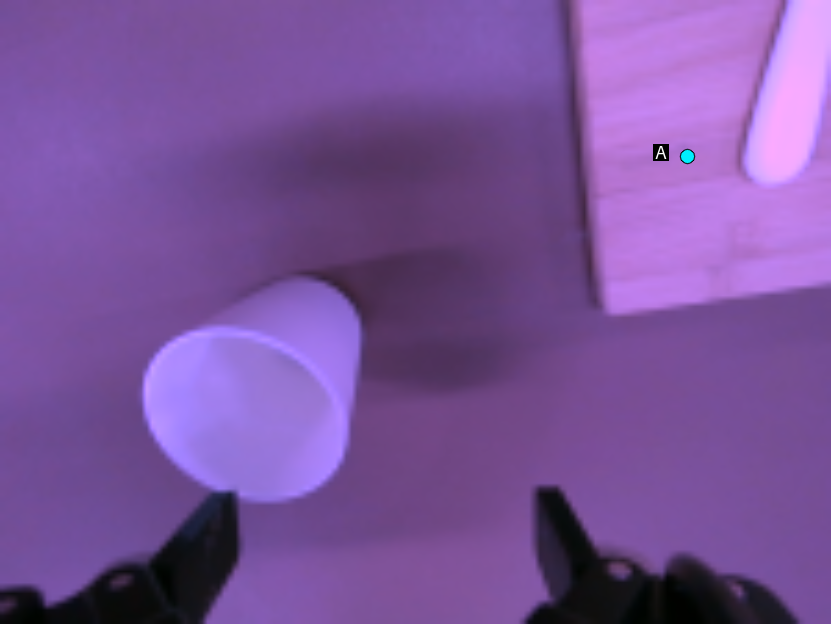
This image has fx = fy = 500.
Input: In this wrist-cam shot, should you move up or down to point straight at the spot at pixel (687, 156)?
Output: Up.
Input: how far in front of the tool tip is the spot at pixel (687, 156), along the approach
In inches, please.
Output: Roughly 1.9 in.
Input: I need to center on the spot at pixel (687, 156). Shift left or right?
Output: From what I can see, right.
